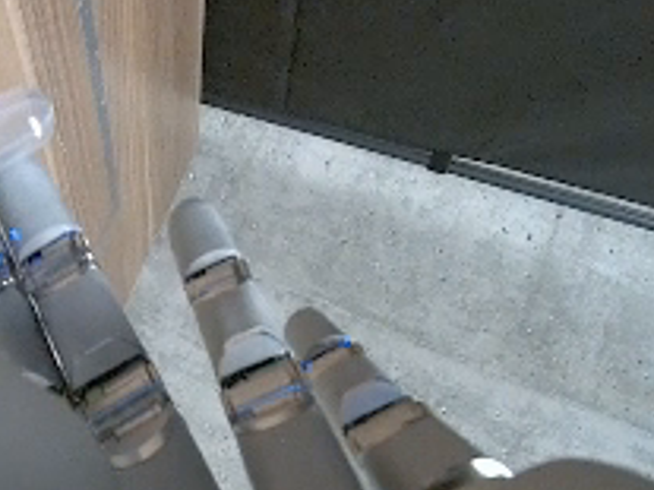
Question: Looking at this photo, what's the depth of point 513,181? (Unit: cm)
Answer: Roughly 101.6 cm

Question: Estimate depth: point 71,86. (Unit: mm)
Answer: Roughly 549 mm

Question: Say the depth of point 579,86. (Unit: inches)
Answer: Roughly 34.7 in

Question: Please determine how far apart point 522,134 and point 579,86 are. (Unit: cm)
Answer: Roughly 9.0 cm

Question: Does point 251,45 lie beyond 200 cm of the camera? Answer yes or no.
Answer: No

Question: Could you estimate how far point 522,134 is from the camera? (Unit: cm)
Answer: Roughly 95.9 cm

